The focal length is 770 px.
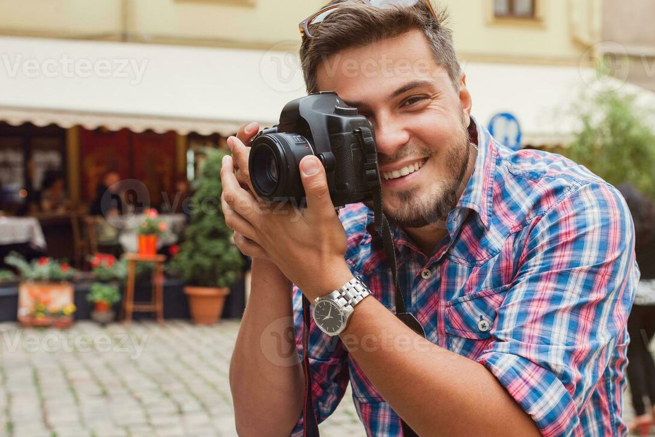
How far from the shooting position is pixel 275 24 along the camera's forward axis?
43.0 feet

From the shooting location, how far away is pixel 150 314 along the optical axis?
29.9 feet

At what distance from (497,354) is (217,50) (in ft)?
39.6

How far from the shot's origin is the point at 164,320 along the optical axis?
361 inches

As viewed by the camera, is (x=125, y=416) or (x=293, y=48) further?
(x=293, y=48)

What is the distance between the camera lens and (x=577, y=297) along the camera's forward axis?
1.15 m

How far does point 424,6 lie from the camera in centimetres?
142

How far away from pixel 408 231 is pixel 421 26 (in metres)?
0.37

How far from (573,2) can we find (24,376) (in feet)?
39.5

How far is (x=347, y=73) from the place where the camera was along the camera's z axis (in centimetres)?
133

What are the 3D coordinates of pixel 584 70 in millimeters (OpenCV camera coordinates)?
(4855, -2802, 14515)

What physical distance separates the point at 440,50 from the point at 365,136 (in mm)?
288

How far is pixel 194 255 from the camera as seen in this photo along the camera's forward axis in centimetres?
902

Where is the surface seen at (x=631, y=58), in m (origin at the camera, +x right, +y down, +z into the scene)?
(5.88, -3.09, 14.83)

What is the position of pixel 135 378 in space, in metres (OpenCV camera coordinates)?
(-1.60, 1.33, 6.40)

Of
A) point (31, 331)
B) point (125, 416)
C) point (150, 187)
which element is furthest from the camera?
point (150, 187)

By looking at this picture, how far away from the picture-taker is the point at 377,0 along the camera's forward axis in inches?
54.2

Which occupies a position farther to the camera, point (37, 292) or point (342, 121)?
point (37, 292)

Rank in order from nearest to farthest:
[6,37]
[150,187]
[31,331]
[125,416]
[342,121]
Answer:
[342,121], [125,416], [31,331], [6,37], [150,187]

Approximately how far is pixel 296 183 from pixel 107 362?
629 centimetres

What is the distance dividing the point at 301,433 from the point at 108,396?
4.70m

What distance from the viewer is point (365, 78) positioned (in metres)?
1.31

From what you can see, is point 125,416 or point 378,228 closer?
point 378,228
